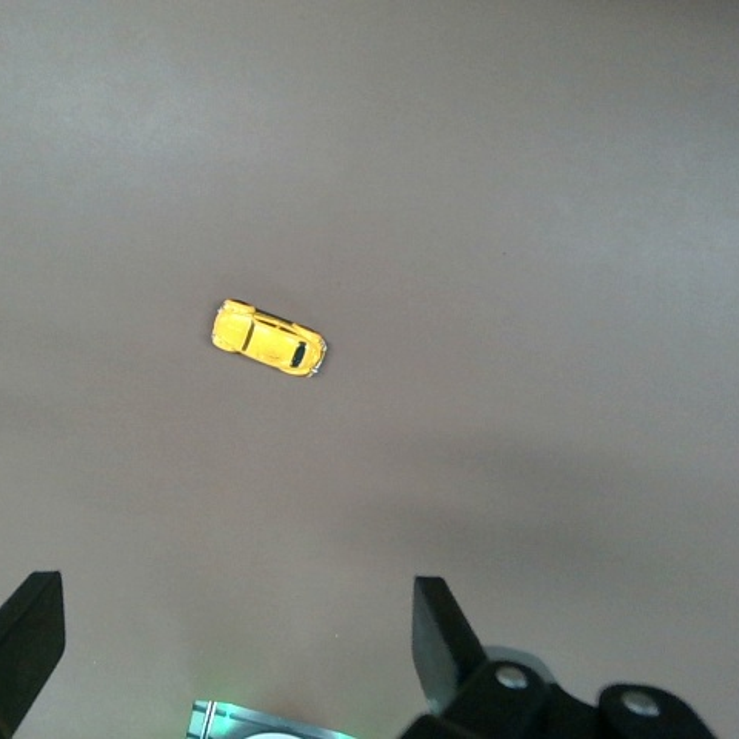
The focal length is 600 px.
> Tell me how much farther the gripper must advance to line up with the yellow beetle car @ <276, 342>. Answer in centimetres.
39.8
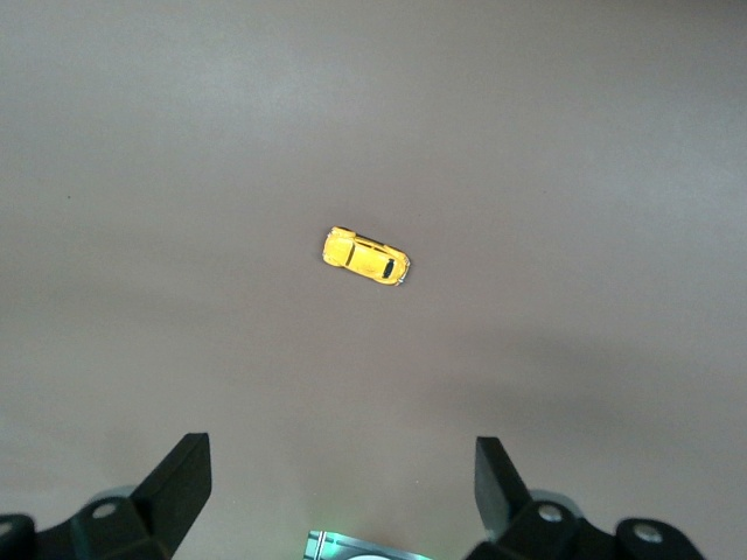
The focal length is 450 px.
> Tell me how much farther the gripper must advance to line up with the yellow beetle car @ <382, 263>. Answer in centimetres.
39.9
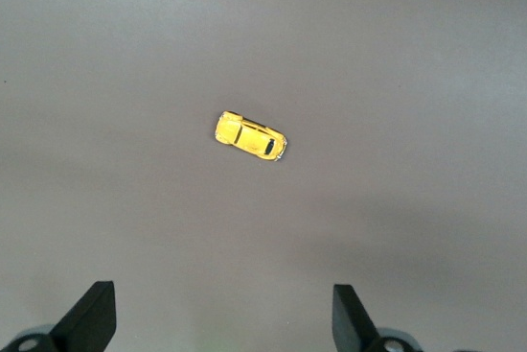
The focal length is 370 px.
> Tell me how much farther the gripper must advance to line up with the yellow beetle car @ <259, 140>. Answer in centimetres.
39.4
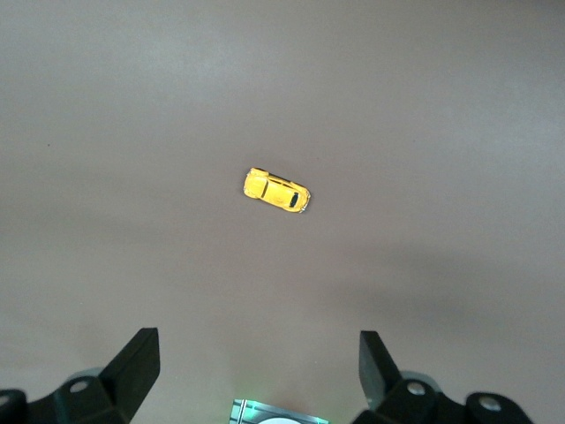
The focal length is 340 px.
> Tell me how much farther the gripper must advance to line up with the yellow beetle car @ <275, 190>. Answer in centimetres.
39.0
